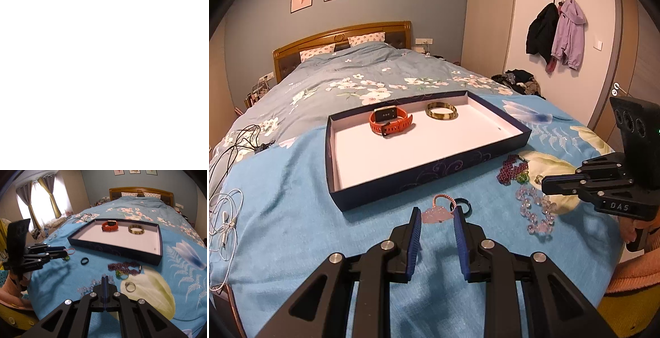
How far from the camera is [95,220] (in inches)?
14.38

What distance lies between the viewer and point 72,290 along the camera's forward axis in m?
0.152

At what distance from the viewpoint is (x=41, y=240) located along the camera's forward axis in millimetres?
1530

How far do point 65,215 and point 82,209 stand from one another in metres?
0.637

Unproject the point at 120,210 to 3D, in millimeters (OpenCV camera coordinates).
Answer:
(151, -440, 610)

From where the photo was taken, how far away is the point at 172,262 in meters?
0.144

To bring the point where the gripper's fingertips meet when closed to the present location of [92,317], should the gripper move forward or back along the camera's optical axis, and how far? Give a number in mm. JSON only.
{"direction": "back", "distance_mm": 22}

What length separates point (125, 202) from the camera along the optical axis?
1026mm

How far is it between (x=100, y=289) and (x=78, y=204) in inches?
113.49

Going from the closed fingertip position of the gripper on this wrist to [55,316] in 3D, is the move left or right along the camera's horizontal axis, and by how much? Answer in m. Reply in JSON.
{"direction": "left", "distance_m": 0.044}

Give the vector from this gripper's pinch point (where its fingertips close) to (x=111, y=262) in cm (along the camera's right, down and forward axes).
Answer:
(1.8, -3.0, 5.7)

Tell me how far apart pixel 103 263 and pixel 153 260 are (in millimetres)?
115

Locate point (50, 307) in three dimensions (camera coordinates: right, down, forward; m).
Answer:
(-0.121, 0.109, 0.123)

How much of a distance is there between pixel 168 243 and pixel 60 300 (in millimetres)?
336

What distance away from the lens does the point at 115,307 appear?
0.225 ft

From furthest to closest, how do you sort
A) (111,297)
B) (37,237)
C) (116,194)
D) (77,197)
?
1. (77,197)
2. (116,194)
3. (37,237)
4. (111,297)

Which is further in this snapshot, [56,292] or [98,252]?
[98,252]

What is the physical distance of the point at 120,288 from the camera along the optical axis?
0.452ft

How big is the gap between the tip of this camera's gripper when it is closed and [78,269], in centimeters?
9.0

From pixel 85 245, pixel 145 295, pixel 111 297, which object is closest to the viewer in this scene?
pixel 111 297

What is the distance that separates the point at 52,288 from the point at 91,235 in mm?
234

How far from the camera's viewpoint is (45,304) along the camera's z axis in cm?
13.0

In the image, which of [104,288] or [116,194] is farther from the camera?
[116,194]

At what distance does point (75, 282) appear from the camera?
16.6cm

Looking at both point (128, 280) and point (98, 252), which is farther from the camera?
point (98, 252)

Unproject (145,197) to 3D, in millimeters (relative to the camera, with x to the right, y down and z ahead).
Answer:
(963, -1422, 1212)

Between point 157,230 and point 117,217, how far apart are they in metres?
0.353
